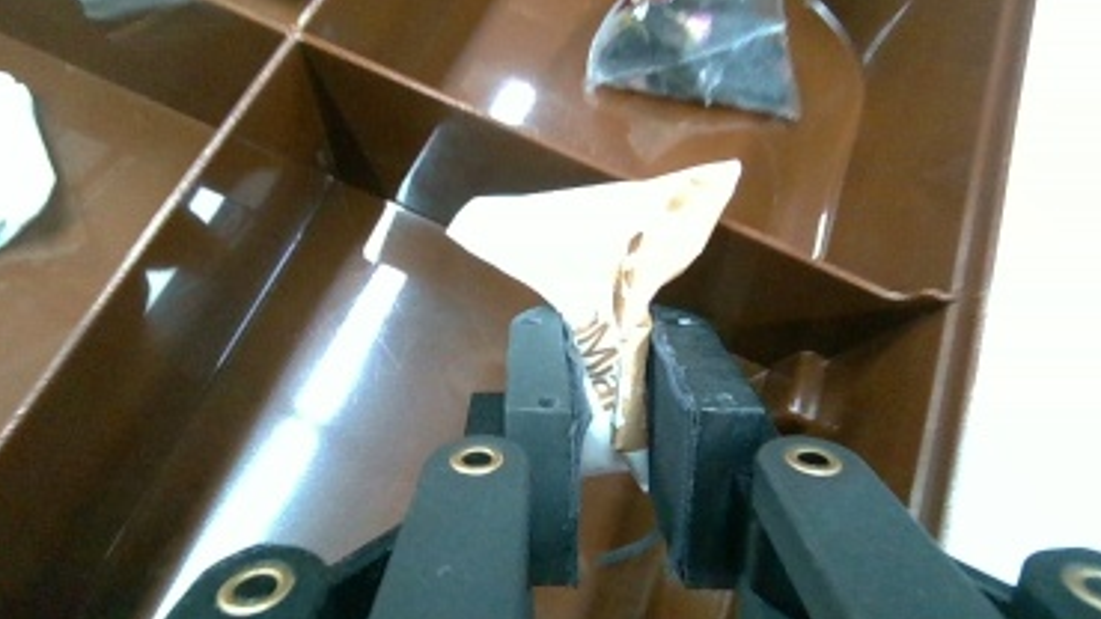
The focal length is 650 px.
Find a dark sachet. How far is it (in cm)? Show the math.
Location: (691, 34)
Endpoints: (590, 44), (787, 44)
Size in pixels = 787 - 590 = 197 px
Physical size: about 5.1 cm
Depth = focal length * physical size / size in pixels = 650 * 5.1 / 197 = 16.8 cm
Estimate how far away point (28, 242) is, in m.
0.144
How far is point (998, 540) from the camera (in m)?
0.156
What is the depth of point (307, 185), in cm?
14.5
